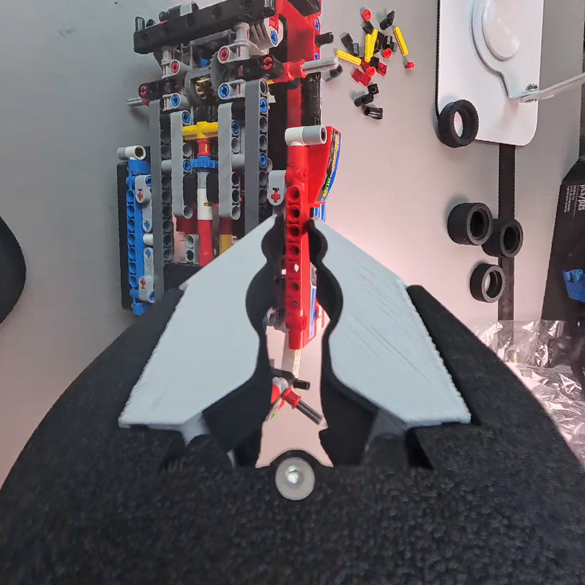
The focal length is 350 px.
I'm trying to figure out if the surface at (291, 312) or the surface at (71, 357) is closer to the camera. Which?
=> the surface at (291, 312)
What is the distance between the camera and the red beam at (296, 256)?
=> 0.144 meters
Estimate how far from the lens the surface at (67, 197) is.
=> 0.199 meters
What is the Euclidean distance between the red beam at (296, 256) and the surface at (275, 100)?
=> 0.074 meters
Guess how far the surface at (180, 369) is from the lens.
=> 0.075 meters
Is the surface at (139, 362) less than 0.05 meters out from the lens?
=> no
What depth would a depth sensor at the camera report for the surface at (275, 100)?
=> 0.151 meters
